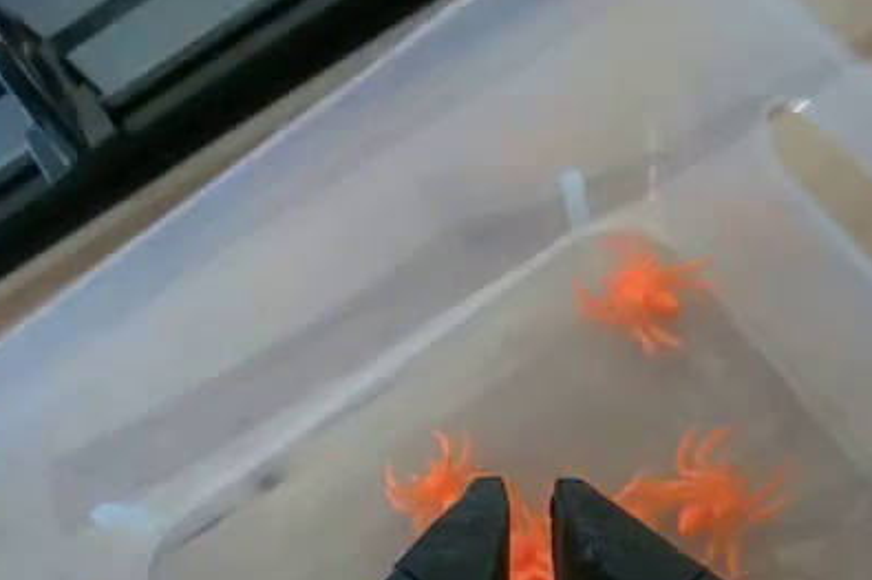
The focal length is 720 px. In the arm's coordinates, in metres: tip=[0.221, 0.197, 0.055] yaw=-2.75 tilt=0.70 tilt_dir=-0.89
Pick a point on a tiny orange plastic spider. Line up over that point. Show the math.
Tiny orange plastic spider: pixel (533, 559)
Going straight down, the gripper lands at: (582, 556)
Error right in the image ≈ -0.012 m
Error up in the image ≈ 0.000 m
Image right, in the arm's axes = (cos(yaw), sin(yaw)) = (cos(-2.75), sin(-2.75)) = (-0.924, -0.382)
Image up, in the arm's axes = (-sin(yaw), cos(yaw)) = (0.382, -0.924)
Move = error right × image right + error up × image up = -0.012 × (-0.924, -0.382) + 0.000 × (0.382, -0.924) = (0.011, 0.005) m
Target = tip + move = (0.221, 0.197) + (0.011, 0.005) = (0.232, 0.202) m
Distance to move = √(0.011² + 0.005²) = 0.012 m
Already lined up (within 0.02 m)? 0.012 < 0.02, so yes
